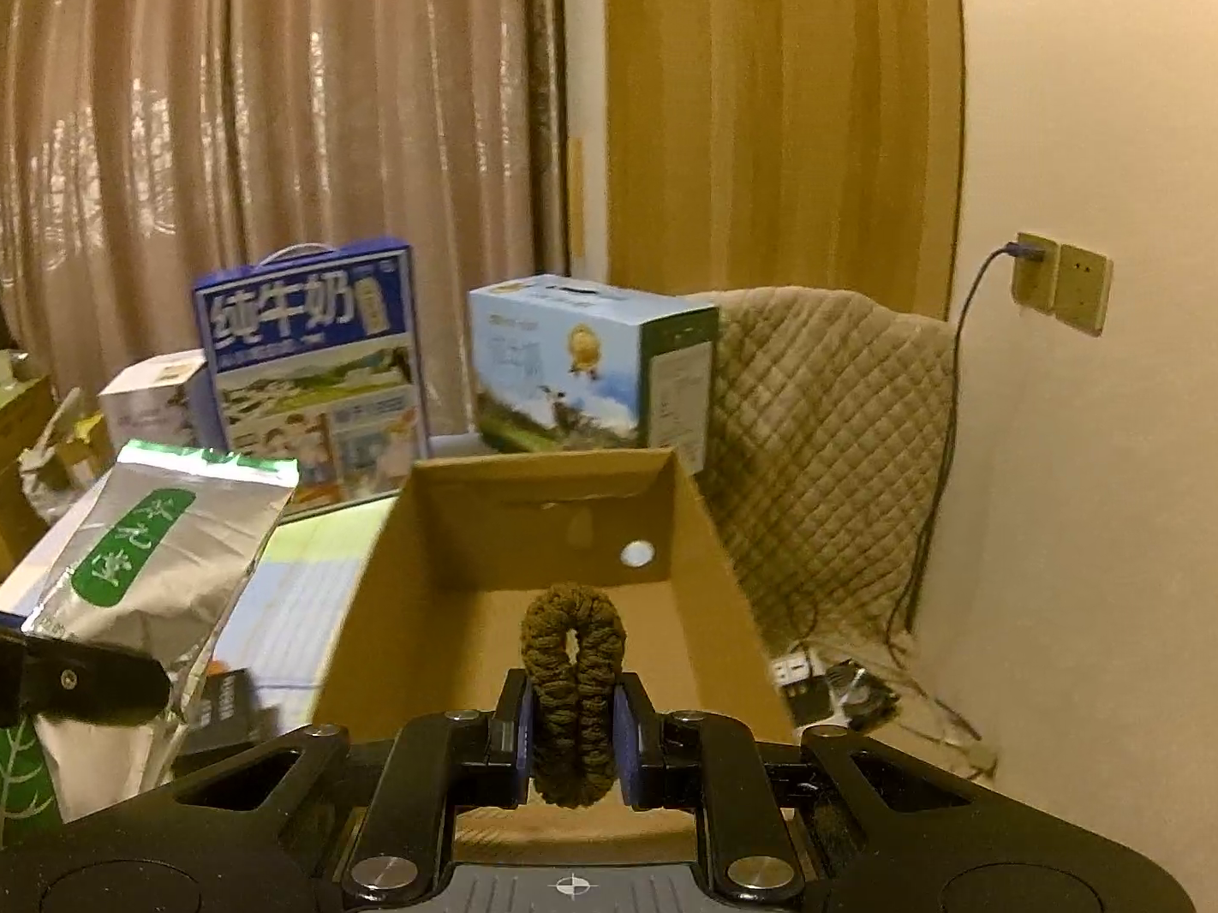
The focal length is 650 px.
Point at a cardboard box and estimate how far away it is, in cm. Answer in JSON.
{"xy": [480, 534], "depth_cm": 51.9}
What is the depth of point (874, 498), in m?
0.829
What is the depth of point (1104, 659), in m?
0.510
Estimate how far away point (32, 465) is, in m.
0.986
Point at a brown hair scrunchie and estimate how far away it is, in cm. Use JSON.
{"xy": [575, 759], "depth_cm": 11.5}
